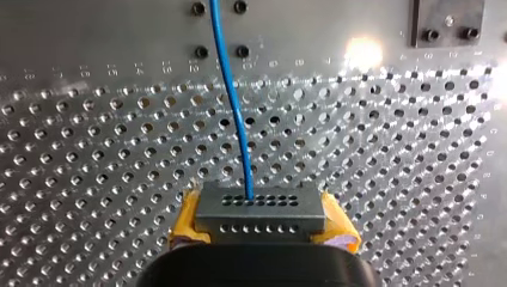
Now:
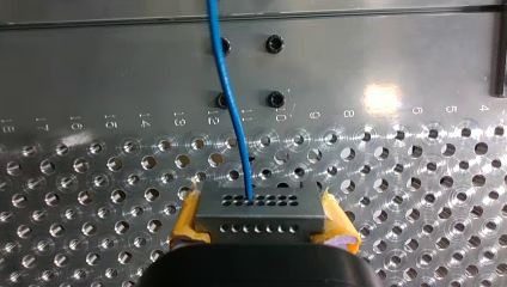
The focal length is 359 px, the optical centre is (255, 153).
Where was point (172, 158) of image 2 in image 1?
[162, 99]
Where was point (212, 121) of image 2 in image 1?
[192, 69]
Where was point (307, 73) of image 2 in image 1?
[267, 30]
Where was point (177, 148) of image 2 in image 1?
[166, 93]
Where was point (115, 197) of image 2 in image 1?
[118, 132]
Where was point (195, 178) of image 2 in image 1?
[181, 115]
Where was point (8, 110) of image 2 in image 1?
[27, 61]
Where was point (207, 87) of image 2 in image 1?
[189, 42]
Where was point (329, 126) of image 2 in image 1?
[285, 72]
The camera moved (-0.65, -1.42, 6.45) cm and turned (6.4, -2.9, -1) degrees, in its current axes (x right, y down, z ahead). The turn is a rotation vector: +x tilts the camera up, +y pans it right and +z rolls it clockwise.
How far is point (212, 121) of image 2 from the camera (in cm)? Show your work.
In image 1: (192, 69)
Lens distortion: small
Without the rotation = (192, 69) rotated by (-6.4, 2.9, 1) degrees = (213, 110)
Disparity in y = 110 − 121 = -11 px
Pixels from centre = 110 − 153 = -43 px
Depth = (focal length × move down − pixels from centre × move ahead) ÷ disparity = (359 × (-1.42) − (-43) × 6.45) ÷ (-11) = (-509.78 − (-277.35)) ÷ (-11) = -232.43 ÷ (-11) = 21.1 cm
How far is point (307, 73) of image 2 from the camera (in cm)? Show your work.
In image 1: (267, 30)
Lens distortion: small
Without the rotation = (267, 30) rotated by (-6.4, 2.9, 1) degrees = (286, 73)
Disparity in x = 286 − 307 = -21 px
Pixels from centre = 286 − 255 = 31 px
Depth = (focal length × move right − pixels from centre × move ahead) ÷ disparity = (359 × (-0.65) − 31 × 6.45) ÷ (-21) = (-233.35 − 199.95) ÷ (-21) = -433.3 ÷ (-21) = 20.6 cm
